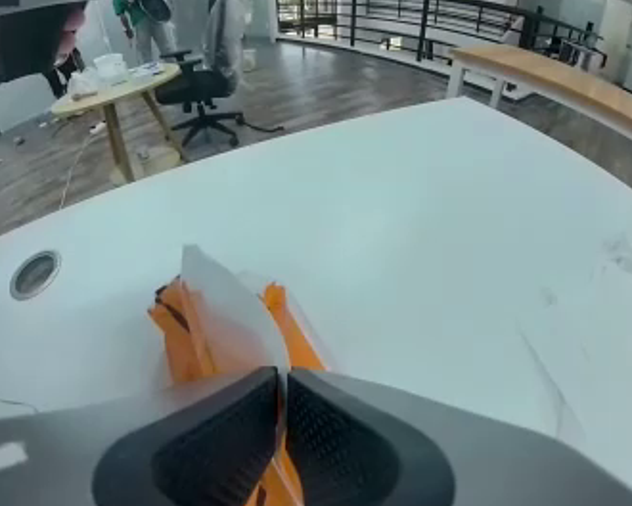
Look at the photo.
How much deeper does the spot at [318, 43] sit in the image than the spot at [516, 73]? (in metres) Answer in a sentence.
Relative to the camera, the spot at [318, 43] is deeper than the spot at [516, 73] by 3.163 m.
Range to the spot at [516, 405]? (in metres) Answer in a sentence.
The camera depth at the spot at [516, 405] is 0.159 m.
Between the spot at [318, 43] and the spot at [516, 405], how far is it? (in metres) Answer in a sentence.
The vector from the spot at [516, 405] to the spot at [318, 43] has a length of 5.212 m.
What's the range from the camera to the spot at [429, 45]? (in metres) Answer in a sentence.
The spot at [429, 45] lies at roughly 3.098 m from the camera.
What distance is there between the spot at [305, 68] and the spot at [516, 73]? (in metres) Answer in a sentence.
Taking depth into account, the spot at [305, 68] and the spot at [516, 73] are 2.959 m apart.
